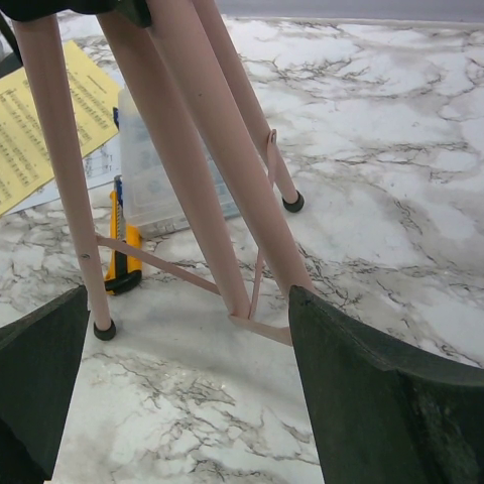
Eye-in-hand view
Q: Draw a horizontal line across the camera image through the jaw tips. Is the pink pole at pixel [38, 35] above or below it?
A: above
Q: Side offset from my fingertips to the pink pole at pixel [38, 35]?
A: 0.045 m to the left
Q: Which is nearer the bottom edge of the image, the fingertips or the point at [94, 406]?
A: the point at [94, 406]
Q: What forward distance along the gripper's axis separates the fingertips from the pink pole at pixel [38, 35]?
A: 0.047 m
